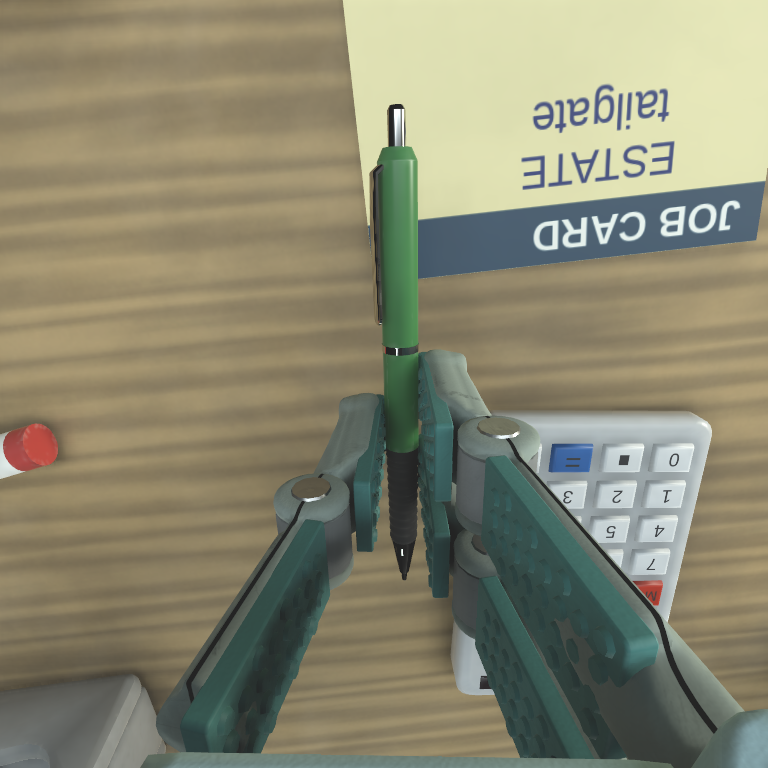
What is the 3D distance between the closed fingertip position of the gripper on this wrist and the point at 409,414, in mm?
11

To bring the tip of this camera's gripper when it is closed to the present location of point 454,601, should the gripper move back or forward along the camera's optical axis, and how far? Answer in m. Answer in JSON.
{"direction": "back", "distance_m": 0.028}

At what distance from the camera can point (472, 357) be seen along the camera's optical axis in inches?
7.67

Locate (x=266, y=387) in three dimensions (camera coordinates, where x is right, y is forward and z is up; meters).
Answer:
(-0.048, 0.194, -0.001)

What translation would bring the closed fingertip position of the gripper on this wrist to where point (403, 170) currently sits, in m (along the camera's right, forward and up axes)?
(0.000, -0.016, 0.068)

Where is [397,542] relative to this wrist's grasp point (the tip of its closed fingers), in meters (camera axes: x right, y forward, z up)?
(-0.001, 0.024, -0.033)

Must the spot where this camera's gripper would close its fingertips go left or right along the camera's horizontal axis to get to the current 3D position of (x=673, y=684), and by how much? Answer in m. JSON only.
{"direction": "right", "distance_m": 0.023}

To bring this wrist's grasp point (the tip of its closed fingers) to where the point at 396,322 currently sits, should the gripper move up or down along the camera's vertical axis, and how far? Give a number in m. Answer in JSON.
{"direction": "up", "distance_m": 0.034}

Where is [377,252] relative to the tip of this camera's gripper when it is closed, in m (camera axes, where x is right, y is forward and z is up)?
(-0.007, -0.009, 0.050)

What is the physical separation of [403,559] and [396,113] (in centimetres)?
12.9

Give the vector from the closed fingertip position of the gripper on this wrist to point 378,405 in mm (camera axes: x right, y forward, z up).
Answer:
(-6, 5, 11)

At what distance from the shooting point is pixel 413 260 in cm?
12.2

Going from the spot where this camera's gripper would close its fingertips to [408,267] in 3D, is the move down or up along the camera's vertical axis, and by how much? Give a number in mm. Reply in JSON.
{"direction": "up", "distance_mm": 47}

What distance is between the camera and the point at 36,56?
6.01 inches

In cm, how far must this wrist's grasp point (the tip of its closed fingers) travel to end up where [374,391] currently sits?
7.0

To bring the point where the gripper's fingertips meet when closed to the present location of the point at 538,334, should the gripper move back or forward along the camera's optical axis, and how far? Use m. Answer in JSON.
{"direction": "forward", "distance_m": 0.064}

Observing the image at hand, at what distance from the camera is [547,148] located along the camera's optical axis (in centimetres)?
16.9

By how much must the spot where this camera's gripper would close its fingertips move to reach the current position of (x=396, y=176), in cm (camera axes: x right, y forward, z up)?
(-0.2, -1.6, 6.7)
